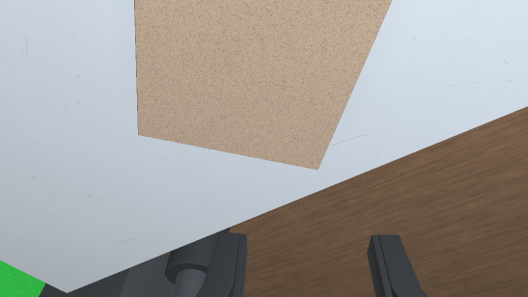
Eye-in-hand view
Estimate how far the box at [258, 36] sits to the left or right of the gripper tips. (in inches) 1.1 left
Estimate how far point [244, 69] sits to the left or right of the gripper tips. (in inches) 1.6 left
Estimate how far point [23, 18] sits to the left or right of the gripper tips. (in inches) 9.4 left
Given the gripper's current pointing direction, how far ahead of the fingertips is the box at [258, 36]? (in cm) 19.2
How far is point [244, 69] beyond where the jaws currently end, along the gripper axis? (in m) 0.193
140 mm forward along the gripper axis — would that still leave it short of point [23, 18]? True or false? True
